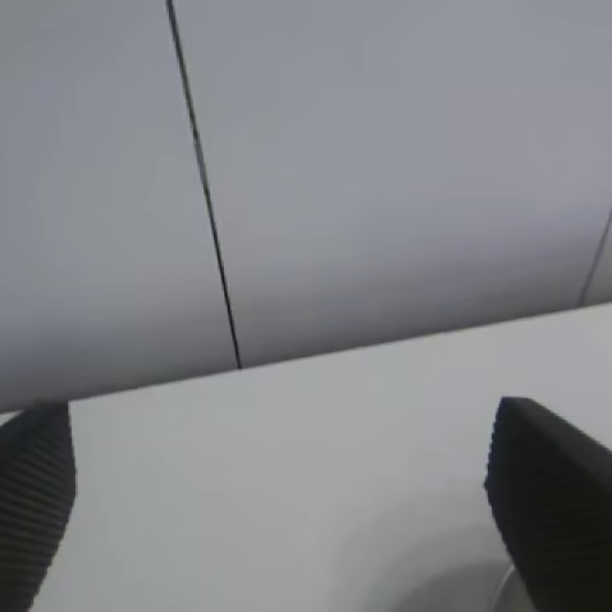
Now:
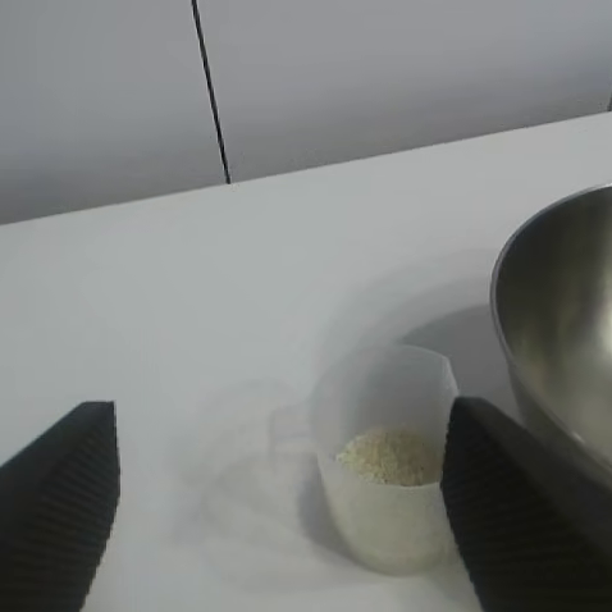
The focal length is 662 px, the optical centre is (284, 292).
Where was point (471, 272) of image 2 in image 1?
[466, 524]
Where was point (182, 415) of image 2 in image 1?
out of view
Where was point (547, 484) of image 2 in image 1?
on the gripper
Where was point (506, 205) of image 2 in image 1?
hidden
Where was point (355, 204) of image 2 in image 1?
[364, 427]
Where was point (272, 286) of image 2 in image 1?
[289, 524]
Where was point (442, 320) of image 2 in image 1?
[440, 582]
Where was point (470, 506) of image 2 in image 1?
on the gripper
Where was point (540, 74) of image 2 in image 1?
[533, 257]
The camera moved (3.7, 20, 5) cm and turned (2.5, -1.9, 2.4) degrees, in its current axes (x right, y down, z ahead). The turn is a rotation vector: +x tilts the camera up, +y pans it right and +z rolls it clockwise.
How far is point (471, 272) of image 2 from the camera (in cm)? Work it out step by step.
Match in image 1: (466, 524)
Lens distortion: small
Corrected for the turn = (466, 524) rotated by (-2.5, 1.9, -2.4) degrees = (504, 551)
Disparity in y = 551 - 272 = 279 px
Pixels from centre = 551 - 292 = 259 px
Depth = (focal length · move down - pixels from centre · move ahead) / disparity = (662 · 20 - 259 · 5) / 279 = (13240 - 1295) / 279 = 11945 / 279 = 42.8 cm
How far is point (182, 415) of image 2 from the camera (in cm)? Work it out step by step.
Match in image 1: out of view, so can't triangulate
Depth by eye ≈ 37.4 cm
